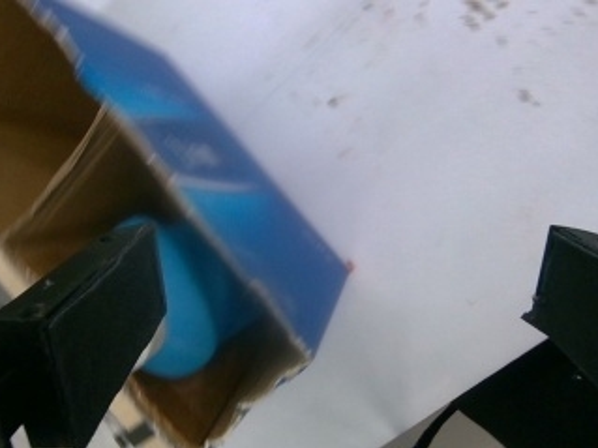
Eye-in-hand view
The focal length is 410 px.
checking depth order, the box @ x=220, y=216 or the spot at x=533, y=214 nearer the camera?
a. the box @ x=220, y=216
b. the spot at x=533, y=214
a
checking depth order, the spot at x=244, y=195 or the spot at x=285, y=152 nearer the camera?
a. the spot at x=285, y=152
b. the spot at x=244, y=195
b
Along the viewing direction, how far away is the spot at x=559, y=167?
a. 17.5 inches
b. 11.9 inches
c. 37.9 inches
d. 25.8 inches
b
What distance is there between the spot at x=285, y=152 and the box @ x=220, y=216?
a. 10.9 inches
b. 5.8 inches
b
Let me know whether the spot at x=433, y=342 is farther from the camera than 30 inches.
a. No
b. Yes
a
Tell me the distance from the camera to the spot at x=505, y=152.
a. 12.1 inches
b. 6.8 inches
a
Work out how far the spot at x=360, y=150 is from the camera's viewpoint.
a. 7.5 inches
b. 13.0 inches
b
